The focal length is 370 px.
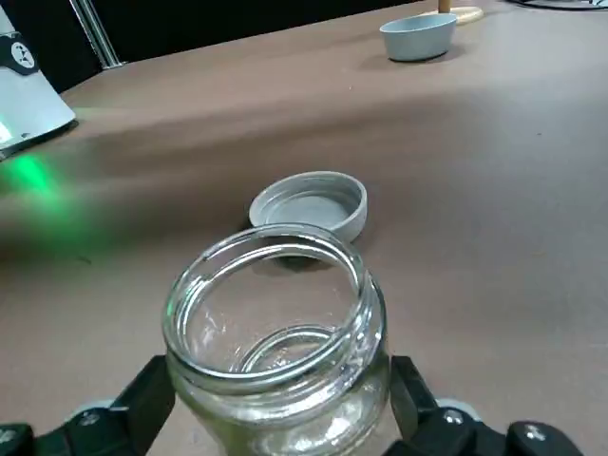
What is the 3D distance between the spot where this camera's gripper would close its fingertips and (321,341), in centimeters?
3.7

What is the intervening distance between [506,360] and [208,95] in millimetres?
625

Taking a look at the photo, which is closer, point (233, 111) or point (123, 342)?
point (123, 342)

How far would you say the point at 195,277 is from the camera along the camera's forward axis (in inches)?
5.89

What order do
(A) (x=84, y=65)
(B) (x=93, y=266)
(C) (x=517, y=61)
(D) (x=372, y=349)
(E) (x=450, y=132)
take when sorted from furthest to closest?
(A) (x=84, y=65), (C) (x=517, y=61), (E) (x=450, y=132), (B) (x=93, y=266), (D) (x=372, y=349)

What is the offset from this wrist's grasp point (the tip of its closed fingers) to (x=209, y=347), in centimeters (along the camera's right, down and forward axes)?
(-3.2, -0.5, 0.0)

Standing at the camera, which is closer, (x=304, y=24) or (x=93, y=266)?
(x=93, y=266)

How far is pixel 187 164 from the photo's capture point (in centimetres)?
41.5

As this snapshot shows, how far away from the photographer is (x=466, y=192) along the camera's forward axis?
27.3 centimetres

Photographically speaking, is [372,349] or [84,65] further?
[84,65]

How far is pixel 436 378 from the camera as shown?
164 mm

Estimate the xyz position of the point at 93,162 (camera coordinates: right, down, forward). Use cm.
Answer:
(-27.9, -8.8, 48.1)

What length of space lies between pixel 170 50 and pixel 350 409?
1.292 metres

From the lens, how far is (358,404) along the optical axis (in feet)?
0.415

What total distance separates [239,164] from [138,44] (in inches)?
40.81

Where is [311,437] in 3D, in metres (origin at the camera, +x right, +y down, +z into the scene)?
(0.002, 0.071, 0.125)

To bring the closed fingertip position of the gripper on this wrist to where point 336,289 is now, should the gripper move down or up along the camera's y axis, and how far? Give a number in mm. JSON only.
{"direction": "up", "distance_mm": 20}

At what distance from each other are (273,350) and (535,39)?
619 mm

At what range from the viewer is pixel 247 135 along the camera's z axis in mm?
455

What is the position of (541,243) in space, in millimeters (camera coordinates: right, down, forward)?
(141, 8, 217)

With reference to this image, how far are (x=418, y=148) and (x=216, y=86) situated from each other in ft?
1.584

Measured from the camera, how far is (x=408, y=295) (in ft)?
0.672

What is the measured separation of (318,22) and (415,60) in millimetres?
663

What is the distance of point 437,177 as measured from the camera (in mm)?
296

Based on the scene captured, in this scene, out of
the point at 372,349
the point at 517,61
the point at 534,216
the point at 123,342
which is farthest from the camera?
the point at 517,61

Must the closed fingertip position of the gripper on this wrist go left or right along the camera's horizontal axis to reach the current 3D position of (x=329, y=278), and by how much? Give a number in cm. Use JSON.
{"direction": "right", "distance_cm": 2.3}

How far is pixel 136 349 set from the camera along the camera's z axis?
210 mm
